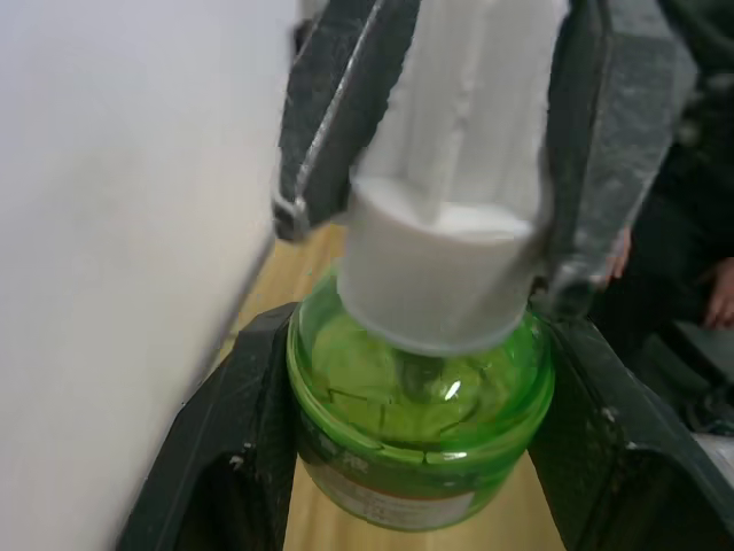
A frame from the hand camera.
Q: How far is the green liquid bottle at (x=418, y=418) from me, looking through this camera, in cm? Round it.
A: Approximately 6 cm.
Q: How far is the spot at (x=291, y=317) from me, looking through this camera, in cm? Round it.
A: Approximately 7 cm.
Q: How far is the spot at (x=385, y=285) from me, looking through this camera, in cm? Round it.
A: Approximately 6 cm.
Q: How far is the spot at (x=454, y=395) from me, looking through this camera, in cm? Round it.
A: Approximately 6 cm.
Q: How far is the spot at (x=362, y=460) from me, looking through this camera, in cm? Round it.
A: Approximately 6 cm.
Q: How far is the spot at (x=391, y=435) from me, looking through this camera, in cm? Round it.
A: Approximately 6 cm.
